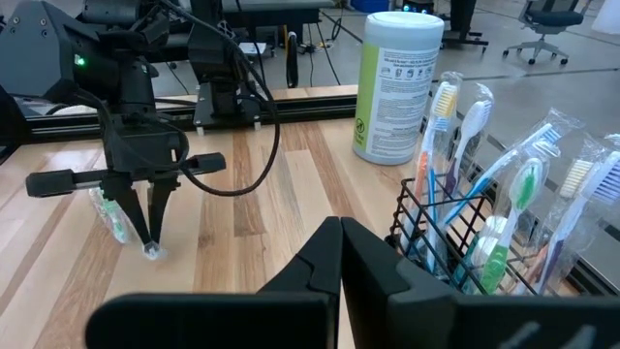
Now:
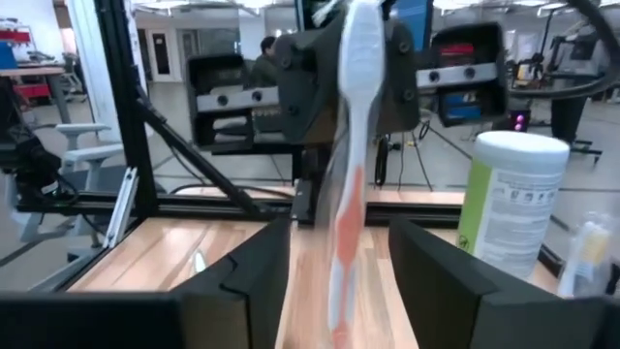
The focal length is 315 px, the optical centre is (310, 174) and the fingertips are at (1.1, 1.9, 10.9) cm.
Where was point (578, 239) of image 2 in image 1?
[435, 97]
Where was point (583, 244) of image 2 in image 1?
[438, 100]
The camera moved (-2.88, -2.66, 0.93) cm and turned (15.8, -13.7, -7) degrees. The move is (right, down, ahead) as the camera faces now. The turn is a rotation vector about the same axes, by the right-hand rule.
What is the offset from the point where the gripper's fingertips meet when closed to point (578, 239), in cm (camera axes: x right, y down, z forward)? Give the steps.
Match in image 1: (435, 97)
Lens distortion: small
Without the rotation = (435, 97) rotated by (-15.8, 13.7, 7) degrees = (533, 204)
Shift in x = 533 − 578 = -45 px
Pixels from centre = 533 − 310 = 223 px
Depth = (focal length × move right − pixels from centre × move ahead) / shift = (315 × (-2.88) − 223 × 0.93) / (-45) = (-907.2 − 207.39) / (-45) = -1114.59 / (-45) = 24.8 cm
Right of the camera ≈ 21.4 cm
Down from the camera ≈ 5.2 cm
Offset = (right, down, depth) − fingertips = (21.4, 5.2, 24.8) − (1.1, 1.9, 10.9) = (20.3, 3.3, 13.9) cm
Would closing now pinch that exact spot? no
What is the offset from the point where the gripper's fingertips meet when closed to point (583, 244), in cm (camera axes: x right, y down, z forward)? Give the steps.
Match in image 1: (438, 100)
Lens distortion: small
Without the rotation = (438, 100) rotated by (-15.8, 13.7, 7) degrees = (537, 207)
Shift in x = 537 − 583 = -46 px
Pixels from centre = 537 − 310 = 227 px
Depth = (focal length × move right − pixels from centre × move ahead) / shift = (315 × (-2.88) − 227 × 0.93) / (-46) = (-907.2 − 211.11) / (-46) = -1118.31 / (-46) = 24.3 cm
Right of the camera ≈ 21.3 cm
Down from the camera ≈ 5.4 cm
Offset = (right, down, depth) − fingertips = (21.3, 5.4, 24.3) − (1.1, 1.9, 10.9) = (20.2, 3.5, 13.4) cm
Would closing now pinch that exact spot? no
